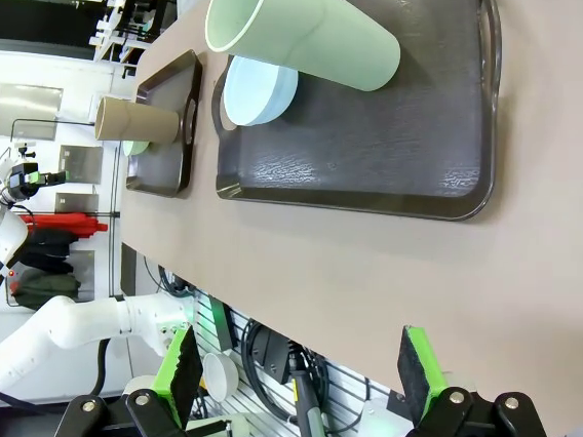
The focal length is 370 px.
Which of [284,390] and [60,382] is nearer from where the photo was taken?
[284,390]

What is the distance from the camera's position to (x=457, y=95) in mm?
271

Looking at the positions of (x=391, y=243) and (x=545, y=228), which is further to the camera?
(x=391, y=243)

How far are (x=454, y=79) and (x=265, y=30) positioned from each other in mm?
159

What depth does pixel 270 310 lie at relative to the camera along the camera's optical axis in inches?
18.08

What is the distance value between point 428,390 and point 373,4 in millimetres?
365

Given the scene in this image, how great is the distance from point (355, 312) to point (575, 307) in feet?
0.681

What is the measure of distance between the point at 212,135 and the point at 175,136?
0.509 feet

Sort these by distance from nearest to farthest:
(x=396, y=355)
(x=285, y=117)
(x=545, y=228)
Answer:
(x=545, y=228), (x=396, y=355), (x=285, y=117)

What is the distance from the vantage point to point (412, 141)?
30.5cm

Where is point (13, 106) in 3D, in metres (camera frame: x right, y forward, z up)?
(-2.827, 2.942, 1.187)

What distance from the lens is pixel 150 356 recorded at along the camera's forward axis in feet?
11.185

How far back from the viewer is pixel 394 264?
32.1 cm

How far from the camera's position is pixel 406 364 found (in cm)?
13.0

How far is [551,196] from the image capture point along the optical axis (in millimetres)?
217

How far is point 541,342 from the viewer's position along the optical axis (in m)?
0.215

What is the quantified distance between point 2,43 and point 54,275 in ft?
8.388

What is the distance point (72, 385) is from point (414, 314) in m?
4.785

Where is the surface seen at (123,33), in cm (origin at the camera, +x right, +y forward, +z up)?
(-137.7, 260.3, 154.2)

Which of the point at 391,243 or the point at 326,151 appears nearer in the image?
the point at 391,243

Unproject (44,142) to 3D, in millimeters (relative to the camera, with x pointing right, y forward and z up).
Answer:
(-2556, 3231, 824)

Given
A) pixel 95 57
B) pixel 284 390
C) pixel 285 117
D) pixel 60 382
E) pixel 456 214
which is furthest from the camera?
pixel 60 382

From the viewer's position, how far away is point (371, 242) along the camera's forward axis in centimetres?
34.3
